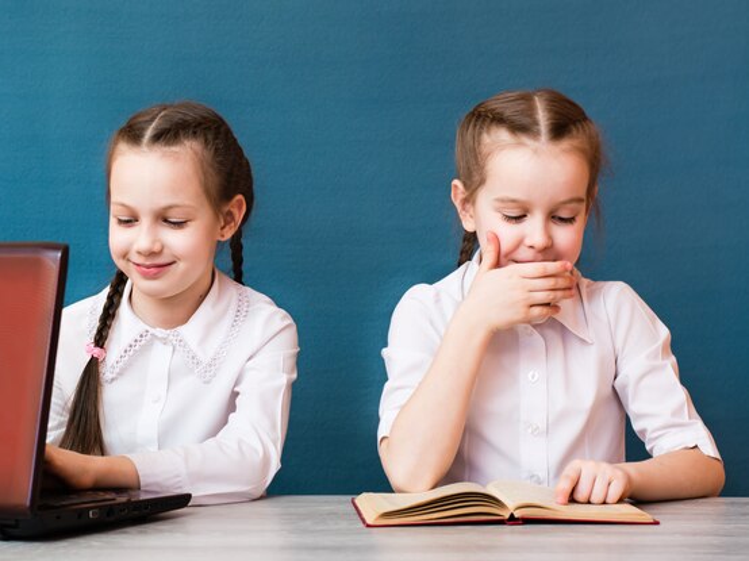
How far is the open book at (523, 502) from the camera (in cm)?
148.9
